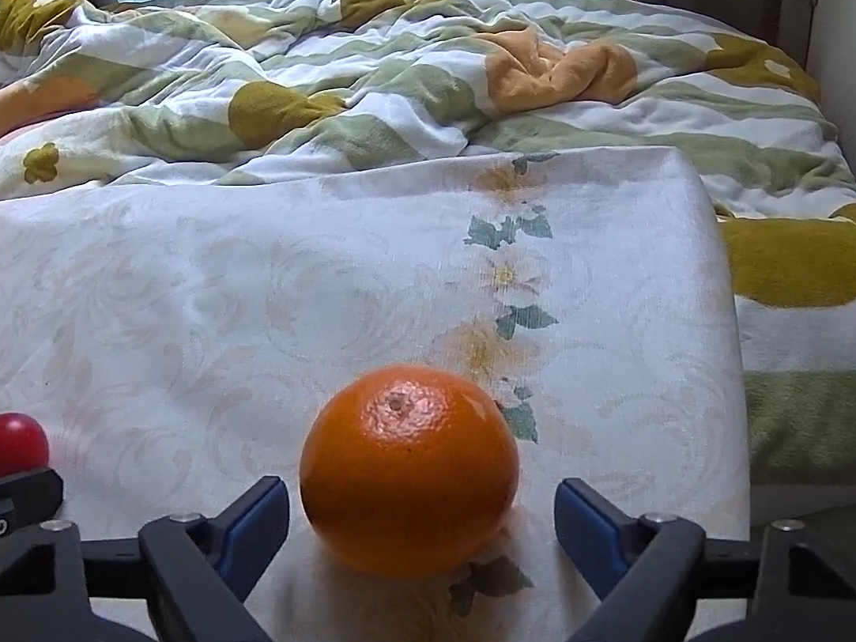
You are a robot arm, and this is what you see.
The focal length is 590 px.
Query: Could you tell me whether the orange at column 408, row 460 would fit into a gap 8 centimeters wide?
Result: yes
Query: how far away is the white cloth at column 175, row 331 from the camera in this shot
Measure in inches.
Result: 8.7
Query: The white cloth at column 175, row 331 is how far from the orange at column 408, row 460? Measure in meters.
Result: 0.132
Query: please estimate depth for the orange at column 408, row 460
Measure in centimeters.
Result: 13.3
